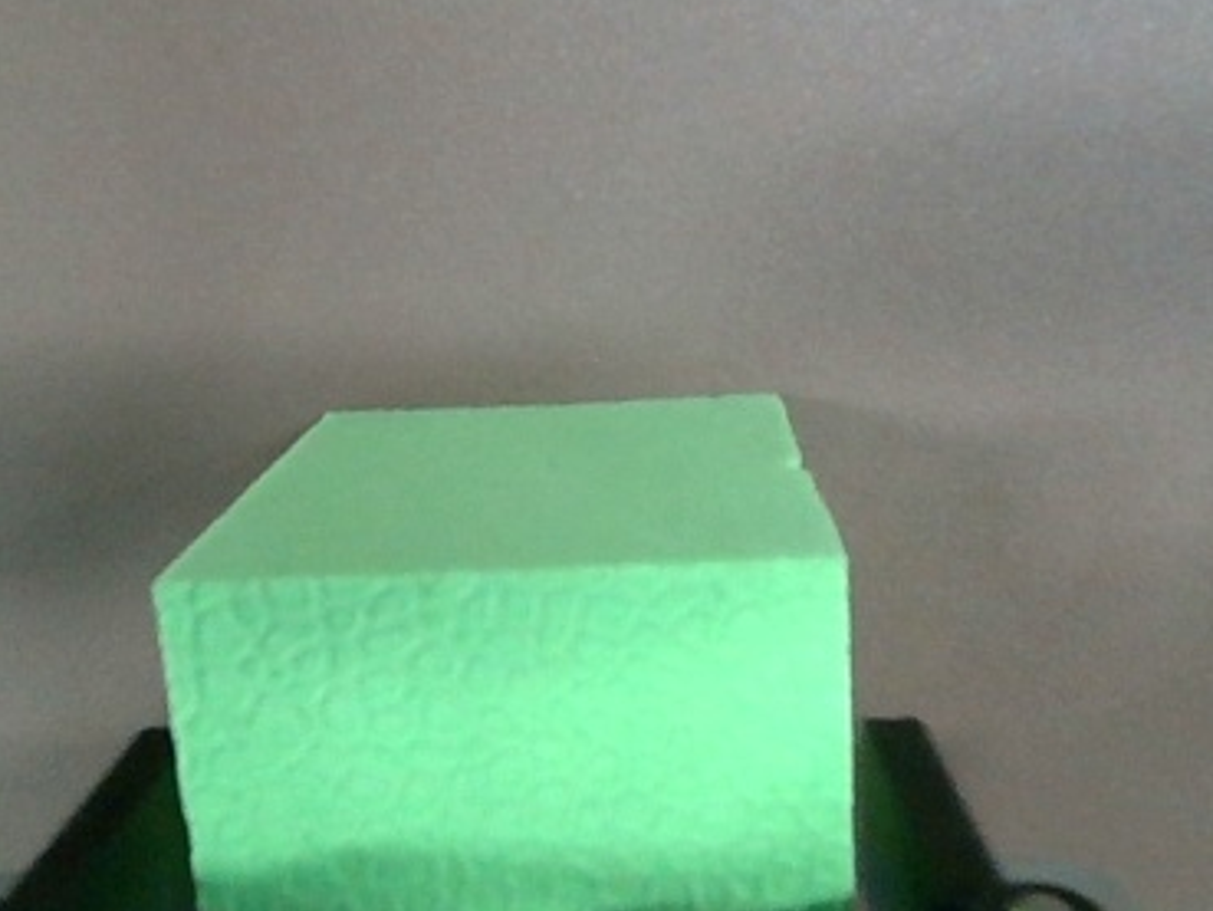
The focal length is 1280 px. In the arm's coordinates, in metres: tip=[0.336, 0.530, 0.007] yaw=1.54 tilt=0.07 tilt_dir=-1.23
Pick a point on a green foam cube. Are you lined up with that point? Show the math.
Green foam cube: pixel (514, 758)
Spot straight below the gripper: (539, 751)
Error right in the picture ≈ 0.004 m
Error up in the picture ≈ 0.027 m
Picture right, in the arm's axes = (cos(yaw), sin(yaw)) = (cos(1.54), sin(1.54)) = (0.031, 1.000)
Picture up, in the arm's axes = (-sin(yaw), cos(yaw)) = (-1.000, 0.031)
Move = error right × picture right + error up × picture up = 0.004 × (0.031, 1.000) + 0.027 × (-1.000, 0.031) = (-0.027, 0.005) m
Target = tip + move = (0.336, 0.530) + (-0.027, 0.005) = (0.309, 0.535) m
Length of the move = √((-0.027)² + 0.005²) = 0.027 m
Lined up (within 0.02 m)? 0.027 ≥ 0.02, so no
